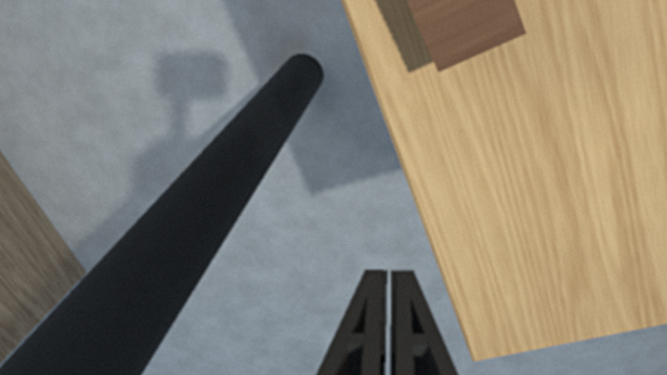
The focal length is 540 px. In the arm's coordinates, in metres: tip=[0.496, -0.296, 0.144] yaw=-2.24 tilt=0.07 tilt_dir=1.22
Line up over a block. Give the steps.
Block: pixel (462, 2)
Spot straight below the gripper: (408, 114)
Gap right in the picture ≈ 0.016 m
Gap up in the picture ≈ 0.049 m
Picture right, in the arm's axes = (cos(yaw), sin(yaw)) = (cos(-2.24), sin(-2.24)) = (-0.620, -0.784)
Picture up, in the arm's axes = (-sin(yaw), cos(yaw)) = (0.784, -0.620)
Move = gap right · picture right + gap up · picture up = 0.016 · (-0.620, -0.784) + 0.049 · (0.784, -0.620) = (0.028, -0.043) m
New position = tip + move = (0.496, -0.296) + (0.028, -0.043) = (0.524, -0.339) m
Distance to move = √(0.028² + (-0.043)²) = 0.051 m
Already lined up (within 0.02 m)? 0.051 ≥ 0.02, so no
